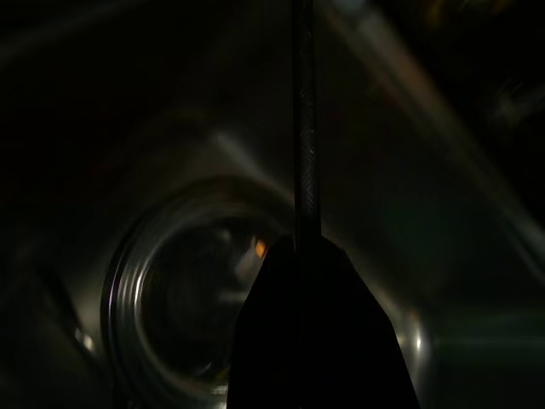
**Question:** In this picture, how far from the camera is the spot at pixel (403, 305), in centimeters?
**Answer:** 42.4 centimeters

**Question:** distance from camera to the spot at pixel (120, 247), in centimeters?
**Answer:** 24.8 centimeters

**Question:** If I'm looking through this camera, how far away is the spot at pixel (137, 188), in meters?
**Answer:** 0.286 meters

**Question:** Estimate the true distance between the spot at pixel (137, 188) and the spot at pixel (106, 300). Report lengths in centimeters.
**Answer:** 9.2 centimeters

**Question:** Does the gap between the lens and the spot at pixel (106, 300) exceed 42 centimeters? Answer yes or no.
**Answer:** no

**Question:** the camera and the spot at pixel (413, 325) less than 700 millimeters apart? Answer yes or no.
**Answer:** yes

